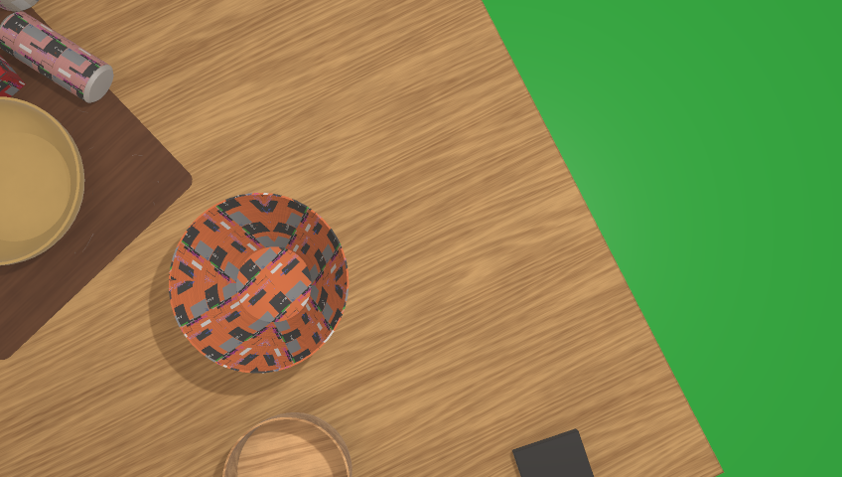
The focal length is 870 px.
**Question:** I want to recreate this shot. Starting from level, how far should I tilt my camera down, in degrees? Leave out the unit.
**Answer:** 86

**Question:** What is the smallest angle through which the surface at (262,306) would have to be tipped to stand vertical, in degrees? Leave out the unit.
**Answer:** 90

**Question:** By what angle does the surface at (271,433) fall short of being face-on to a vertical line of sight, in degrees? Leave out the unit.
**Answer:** 0

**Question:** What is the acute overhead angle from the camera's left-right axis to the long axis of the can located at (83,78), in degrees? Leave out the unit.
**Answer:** 32

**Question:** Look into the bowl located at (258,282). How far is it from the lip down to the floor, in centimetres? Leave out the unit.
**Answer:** 10.1

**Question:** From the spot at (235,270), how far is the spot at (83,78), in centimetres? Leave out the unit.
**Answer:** 29.0

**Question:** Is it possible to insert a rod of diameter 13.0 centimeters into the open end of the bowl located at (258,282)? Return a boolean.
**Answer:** true

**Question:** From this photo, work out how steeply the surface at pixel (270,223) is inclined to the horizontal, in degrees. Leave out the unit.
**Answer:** 62

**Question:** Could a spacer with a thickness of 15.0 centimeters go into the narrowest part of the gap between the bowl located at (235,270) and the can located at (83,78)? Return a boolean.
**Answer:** true

